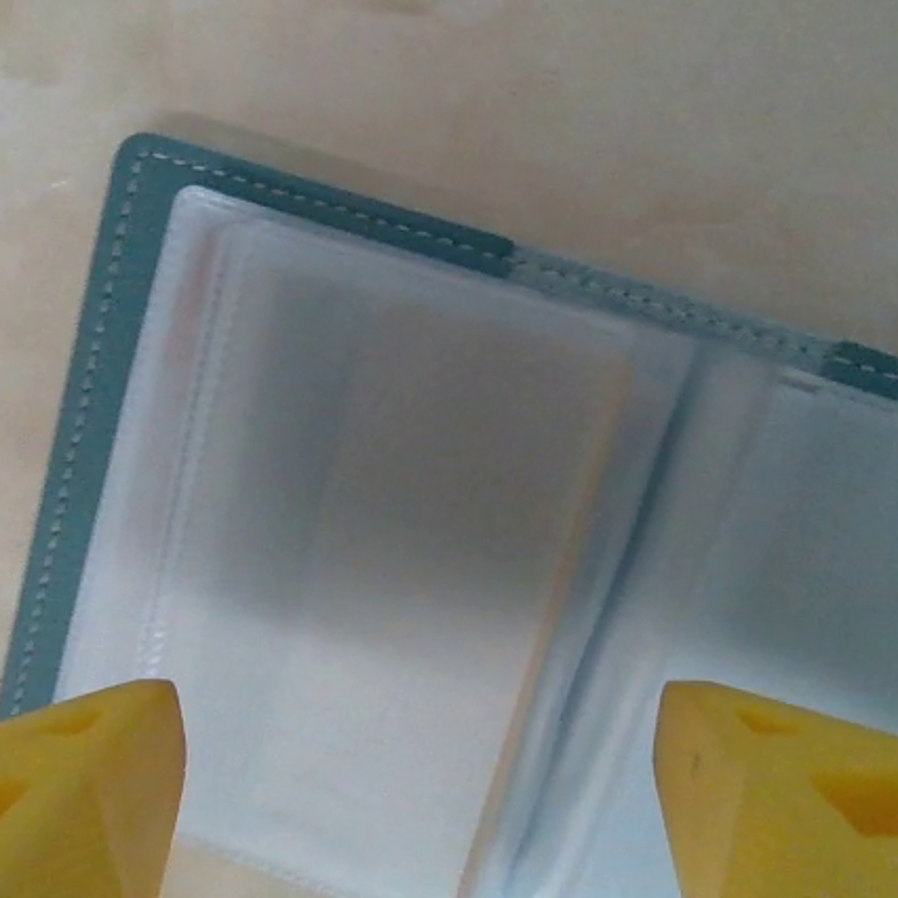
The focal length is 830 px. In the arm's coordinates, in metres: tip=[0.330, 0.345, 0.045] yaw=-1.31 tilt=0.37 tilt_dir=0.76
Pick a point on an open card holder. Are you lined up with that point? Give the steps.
Open card holder: at (376, 506)
Where the gripper would land: (458, 615)
Gap right in the image ≈ -0.012 m
Gap up in the image ≈ 0.017 m
Image right, in the arm's axes = (cos(yaw), sin(yaw)) = (cos(-1.31), sin(-1.31)) = (0.258, -0.966)
Image up, in the arm's axes = (-sin(yaw), cos(yaw)) = (0.966, 0.258)
Move = gap right × image right + gap up × image up = -0.012 × (0.258, -0.966) + 0.017 × (0.966, 0.258) = (0.013, 0.016) m
New position = tip + move = (0.330, 0.345) + (0.013, 0.016) = (0.343, 0.361) m
Distance to move = √(0.013² + 0.016²) = 0.021 m
Lined up (within 0.02 m)? 0.021 ≥ 0.02, so no
